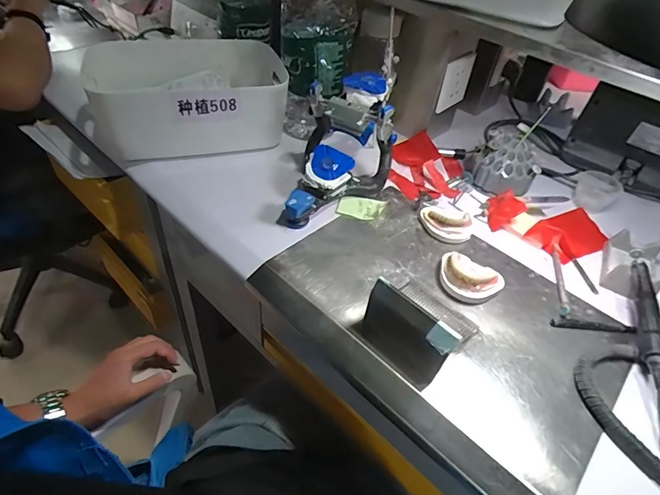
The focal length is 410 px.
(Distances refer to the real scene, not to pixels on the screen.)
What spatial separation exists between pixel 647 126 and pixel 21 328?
172.8cm

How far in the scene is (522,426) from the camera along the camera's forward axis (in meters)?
0.405

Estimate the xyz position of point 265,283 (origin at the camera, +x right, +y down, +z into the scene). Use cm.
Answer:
(-8.1, 4.5, 51.4)

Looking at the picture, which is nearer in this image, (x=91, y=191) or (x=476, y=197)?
(x=476, y=197)

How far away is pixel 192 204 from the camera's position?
0.655m

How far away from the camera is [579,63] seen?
1.640 feet

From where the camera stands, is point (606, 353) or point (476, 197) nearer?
point (606, 353)

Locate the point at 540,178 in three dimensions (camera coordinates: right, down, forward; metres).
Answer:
(0.360, -0.118, 0.706)

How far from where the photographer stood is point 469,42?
66.7cm

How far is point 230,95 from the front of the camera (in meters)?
0.602

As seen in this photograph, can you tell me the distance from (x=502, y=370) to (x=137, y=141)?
59.7 centimetres

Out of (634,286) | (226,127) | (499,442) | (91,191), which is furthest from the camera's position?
(91,191)

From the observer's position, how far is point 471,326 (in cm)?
47.9

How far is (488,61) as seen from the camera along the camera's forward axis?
2.510 ft

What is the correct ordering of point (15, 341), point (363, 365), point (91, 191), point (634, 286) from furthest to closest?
point (15, 341), point (91, 191), point (634, 286), point (363, 365)

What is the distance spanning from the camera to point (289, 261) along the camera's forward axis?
0.531 m

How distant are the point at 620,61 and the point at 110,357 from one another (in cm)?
73.6

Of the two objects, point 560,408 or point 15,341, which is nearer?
point 560,408

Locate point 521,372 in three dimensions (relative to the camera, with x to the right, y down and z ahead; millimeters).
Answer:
(208, 135, 448)

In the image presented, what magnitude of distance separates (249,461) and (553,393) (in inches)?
13.60

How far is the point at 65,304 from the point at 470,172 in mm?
1364

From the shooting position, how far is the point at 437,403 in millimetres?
417

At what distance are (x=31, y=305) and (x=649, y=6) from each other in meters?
1.650
